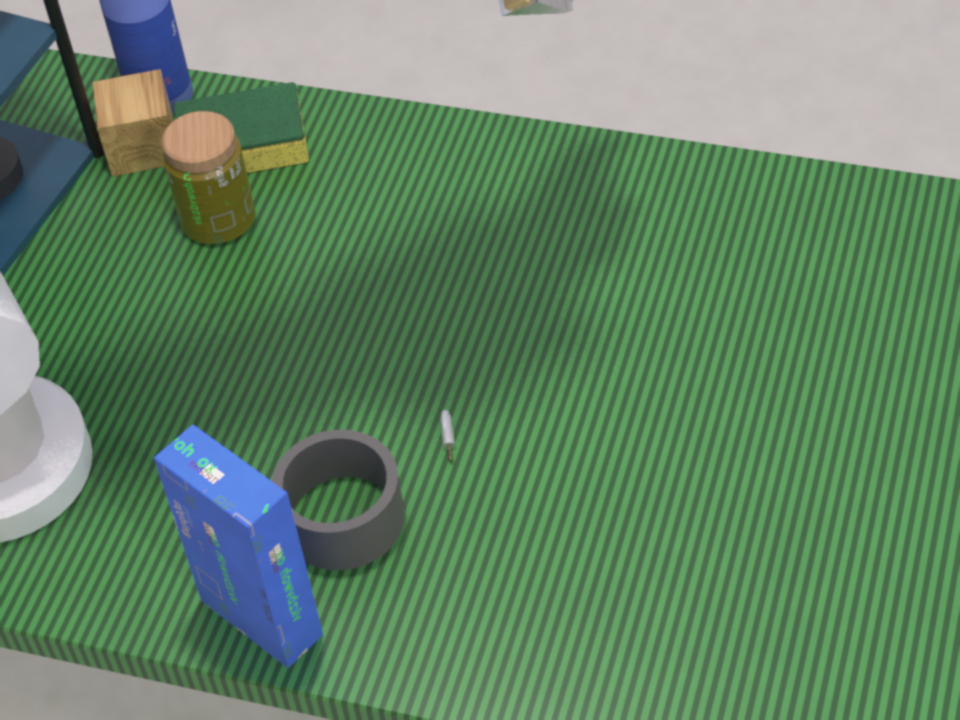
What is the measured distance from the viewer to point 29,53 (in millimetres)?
1679

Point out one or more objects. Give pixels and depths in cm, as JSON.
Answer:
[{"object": "cube", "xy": [132, 120], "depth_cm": 174.8}]

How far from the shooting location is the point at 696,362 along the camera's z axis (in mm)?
1609

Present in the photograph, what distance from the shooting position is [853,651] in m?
1.435

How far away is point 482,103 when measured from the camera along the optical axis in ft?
9.583

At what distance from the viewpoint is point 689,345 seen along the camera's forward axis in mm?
1621

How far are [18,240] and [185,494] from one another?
1.485 ft

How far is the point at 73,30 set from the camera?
3090 mm

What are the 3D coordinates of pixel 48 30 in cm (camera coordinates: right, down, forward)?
(-35.2, -26.9, 169.5)

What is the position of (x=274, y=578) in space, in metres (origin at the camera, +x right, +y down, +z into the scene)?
(-0.137, 0.146, 1.386)

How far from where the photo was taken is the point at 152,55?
1.780m

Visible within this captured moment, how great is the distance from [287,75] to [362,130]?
1218 millimetres

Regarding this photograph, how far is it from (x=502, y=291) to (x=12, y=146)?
0.452 meters

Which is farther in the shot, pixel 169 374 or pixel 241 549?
pixel 169 374

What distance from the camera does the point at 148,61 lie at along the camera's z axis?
1784 mm

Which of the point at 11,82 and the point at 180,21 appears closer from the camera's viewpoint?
the point at 11,82

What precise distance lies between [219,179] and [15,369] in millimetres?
294

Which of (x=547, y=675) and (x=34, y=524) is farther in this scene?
(x=34, y=524)
